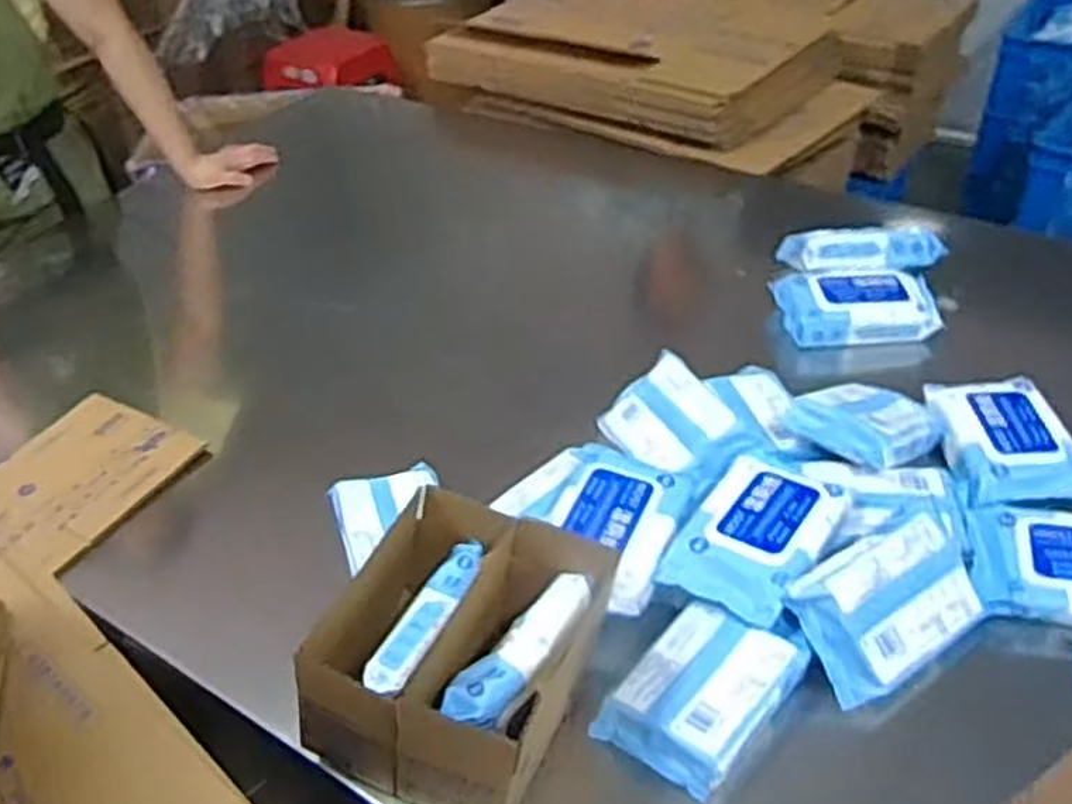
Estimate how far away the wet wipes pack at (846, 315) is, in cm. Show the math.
Edges: (776, 310), (939, 308)
True span ≈ 19.4 cm
Span in pixels = √((939 − 776)² + (310 − 308)²) = 163 px
Focal length ≈ 940 px
Depth = focal length × true span / span in pixels = 940 × 19.4 / 163 = 111.9 cm
